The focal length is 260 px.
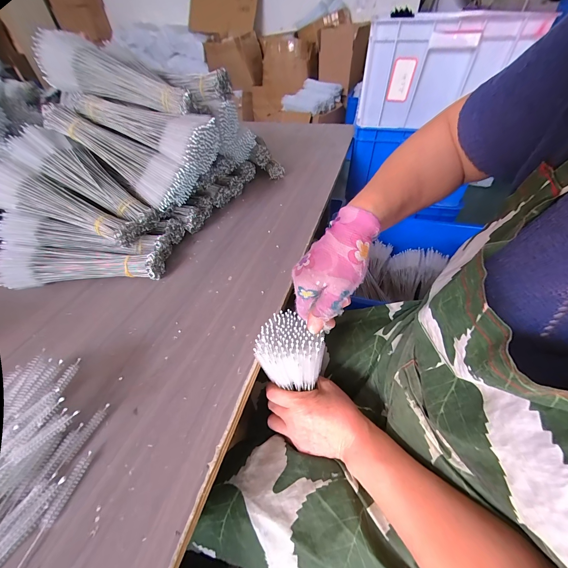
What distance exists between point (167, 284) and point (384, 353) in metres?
0.349

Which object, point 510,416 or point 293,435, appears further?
point 293,435

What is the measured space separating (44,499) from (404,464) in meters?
0.327

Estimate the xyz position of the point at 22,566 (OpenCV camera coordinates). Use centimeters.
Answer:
(-20.2, 21.8, 19.8)

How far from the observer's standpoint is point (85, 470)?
0.241m

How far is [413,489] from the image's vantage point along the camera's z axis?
234 millimetres

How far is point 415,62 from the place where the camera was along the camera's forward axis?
648 millimetres

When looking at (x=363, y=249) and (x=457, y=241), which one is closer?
(x=363, y=249)

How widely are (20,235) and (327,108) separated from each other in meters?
2.323

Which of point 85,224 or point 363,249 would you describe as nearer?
point 363,249

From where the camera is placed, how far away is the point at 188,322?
36.3 cm

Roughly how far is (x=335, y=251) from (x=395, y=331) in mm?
200

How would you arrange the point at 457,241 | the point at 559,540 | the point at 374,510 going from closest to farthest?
the point at 559,540
the point at 374,510
the point at 457,241

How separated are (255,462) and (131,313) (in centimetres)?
26.3

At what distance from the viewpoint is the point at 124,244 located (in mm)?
410

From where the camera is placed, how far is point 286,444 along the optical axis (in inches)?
12.65

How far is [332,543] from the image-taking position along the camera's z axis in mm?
253

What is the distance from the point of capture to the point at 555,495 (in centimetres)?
14.0

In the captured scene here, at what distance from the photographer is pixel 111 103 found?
0.458 m

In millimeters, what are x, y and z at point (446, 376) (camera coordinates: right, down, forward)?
(156, 89, 249)

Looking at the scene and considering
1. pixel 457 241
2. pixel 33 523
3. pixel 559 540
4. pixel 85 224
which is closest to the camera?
pixel 559 540

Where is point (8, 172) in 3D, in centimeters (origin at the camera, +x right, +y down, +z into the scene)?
(-44.0, -17.8, 41.1)

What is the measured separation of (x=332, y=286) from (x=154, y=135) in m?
0.401
